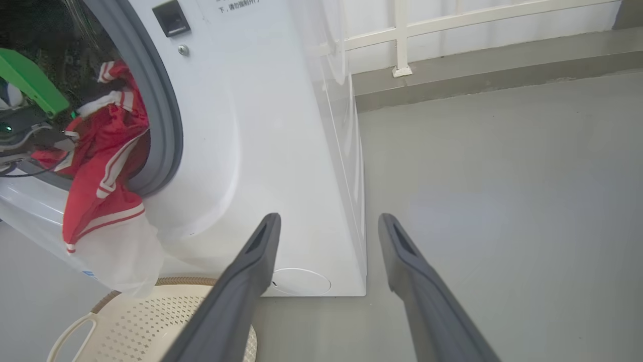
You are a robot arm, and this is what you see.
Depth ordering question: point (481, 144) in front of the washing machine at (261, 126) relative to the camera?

No

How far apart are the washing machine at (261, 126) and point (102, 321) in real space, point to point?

About 0.473 meters

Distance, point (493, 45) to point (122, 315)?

About 1.297 meters

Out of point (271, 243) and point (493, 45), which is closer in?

Point (271, 243)

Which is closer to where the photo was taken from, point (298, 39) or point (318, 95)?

Point (298, 39)

